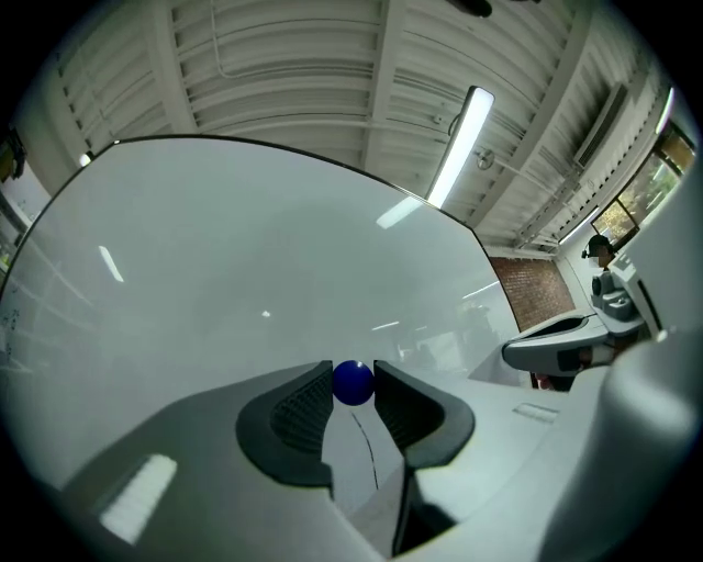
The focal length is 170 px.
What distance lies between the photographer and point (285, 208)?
216mm

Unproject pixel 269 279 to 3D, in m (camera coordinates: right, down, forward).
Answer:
(-0.083, 0.000, 0.158)

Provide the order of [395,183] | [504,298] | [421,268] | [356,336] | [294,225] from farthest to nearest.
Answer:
[395,183] → [504,298] → [421,268] → [294,225] → [356,336]

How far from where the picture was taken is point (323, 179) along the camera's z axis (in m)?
0.295

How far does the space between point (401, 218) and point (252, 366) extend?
361 millimetres

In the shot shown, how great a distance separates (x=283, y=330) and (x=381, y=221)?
0.255m

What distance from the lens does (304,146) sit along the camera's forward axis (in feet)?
3.968

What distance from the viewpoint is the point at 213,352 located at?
0.346 feet

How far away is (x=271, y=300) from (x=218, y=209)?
144 mm

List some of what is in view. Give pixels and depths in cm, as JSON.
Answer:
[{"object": "magnet", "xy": [353, 382], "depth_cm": 9.3}]

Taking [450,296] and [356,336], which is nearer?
[356,336]

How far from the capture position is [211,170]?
0.623ft

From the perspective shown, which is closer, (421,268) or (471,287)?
(421,268)

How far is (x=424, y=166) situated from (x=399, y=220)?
163.1cm

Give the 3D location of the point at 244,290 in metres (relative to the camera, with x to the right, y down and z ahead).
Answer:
(-0.102, 0.010, 0.142)

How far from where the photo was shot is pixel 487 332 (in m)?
0.295

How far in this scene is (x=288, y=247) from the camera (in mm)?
187

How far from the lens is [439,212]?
1.647ft
